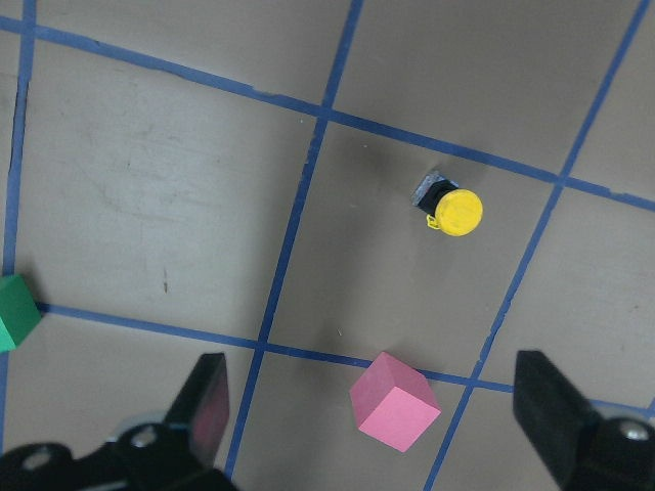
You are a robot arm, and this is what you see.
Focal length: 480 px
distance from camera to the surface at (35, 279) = 0.435 m
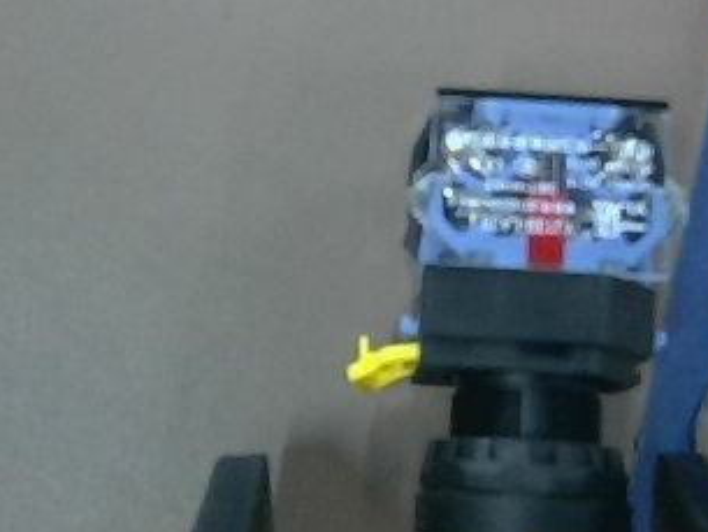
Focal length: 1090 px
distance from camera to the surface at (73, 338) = 0.172 m
